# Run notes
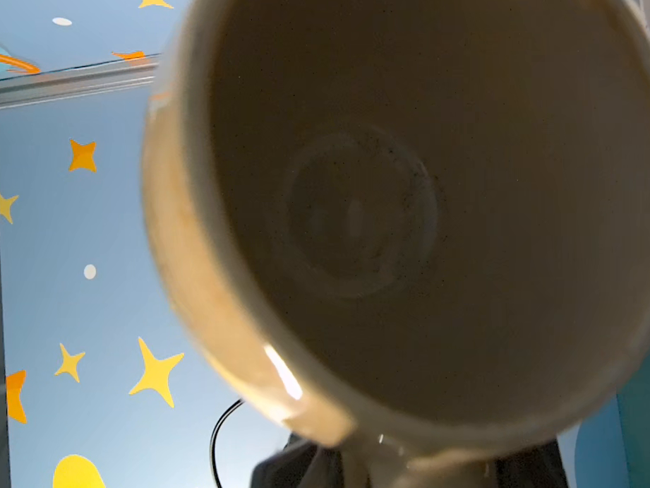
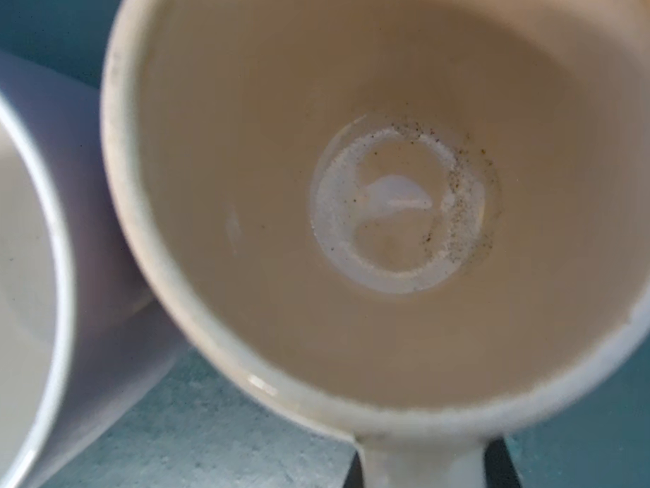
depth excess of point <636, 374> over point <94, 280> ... 3 in.
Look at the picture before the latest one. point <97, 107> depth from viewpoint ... 33 in.
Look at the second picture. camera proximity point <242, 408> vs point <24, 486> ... Point <24, 486>.
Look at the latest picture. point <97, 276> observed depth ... 3 in.
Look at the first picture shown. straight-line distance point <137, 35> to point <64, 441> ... 24 in.
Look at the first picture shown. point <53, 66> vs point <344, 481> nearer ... Point <344, 481>.
